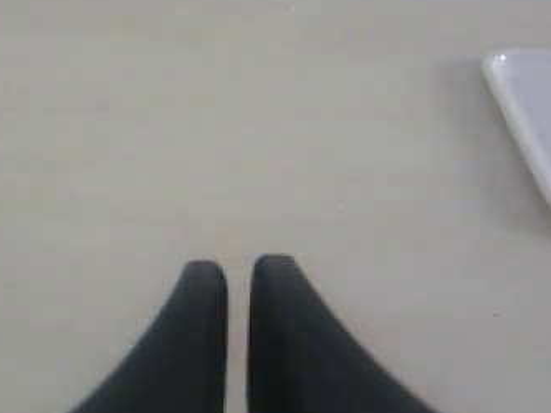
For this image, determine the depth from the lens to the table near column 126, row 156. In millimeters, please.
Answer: That's 465 millimeters.
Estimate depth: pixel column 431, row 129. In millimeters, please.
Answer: Depth: 508 millimeters.
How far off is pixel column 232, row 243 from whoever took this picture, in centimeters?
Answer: Pixel column 232, row 243 sits about 41.3 centimeters away.
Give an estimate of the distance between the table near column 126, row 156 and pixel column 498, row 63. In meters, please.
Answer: Close to 0.271 meters.
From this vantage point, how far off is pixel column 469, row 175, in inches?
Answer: Depth: 18.6 inches.
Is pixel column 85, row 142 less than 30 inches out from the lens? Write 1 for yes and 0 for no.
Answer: 1
